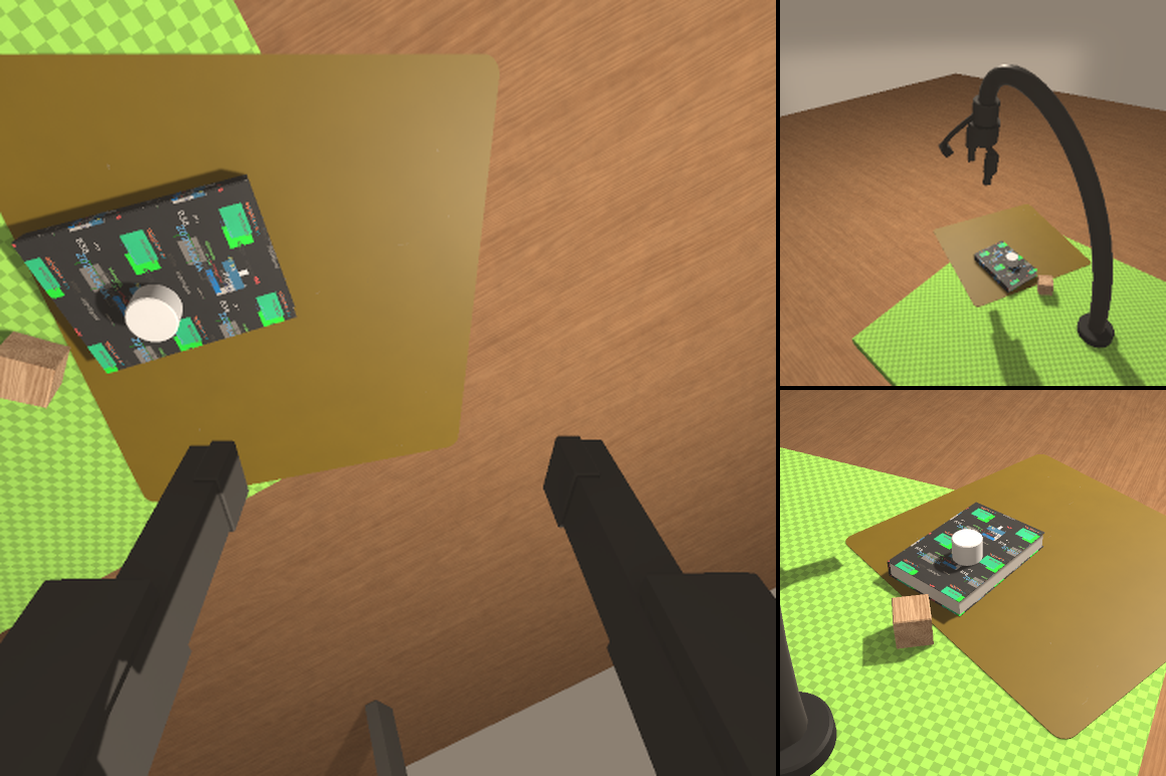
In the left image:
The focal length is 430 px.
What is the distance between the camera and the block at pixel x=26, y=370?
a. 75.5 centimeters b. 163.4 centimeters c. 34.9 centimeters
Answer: c. 34.9 centimeters
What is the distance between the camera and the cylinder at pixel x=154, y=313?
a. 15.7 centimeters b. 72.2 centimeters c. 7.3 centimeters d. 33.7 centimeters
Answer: d. 33.7 centimeters
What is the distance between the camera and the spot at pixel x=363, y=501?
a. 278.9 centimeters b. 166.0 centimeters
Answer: b. 166.0 centimeters
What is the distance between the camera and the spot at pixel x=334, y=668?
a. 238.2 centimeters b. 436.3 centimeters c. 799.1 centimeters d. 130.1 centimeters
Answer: a. 238.2 centimeters
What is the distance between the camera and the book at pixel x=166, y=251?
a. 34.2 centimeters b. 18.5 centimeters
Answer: a. 34.2 centimeters
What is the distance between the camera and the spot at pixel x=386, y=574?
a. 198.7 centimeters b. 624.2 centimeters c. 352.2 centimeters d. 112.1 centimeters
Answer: a. 198.7 centimeters
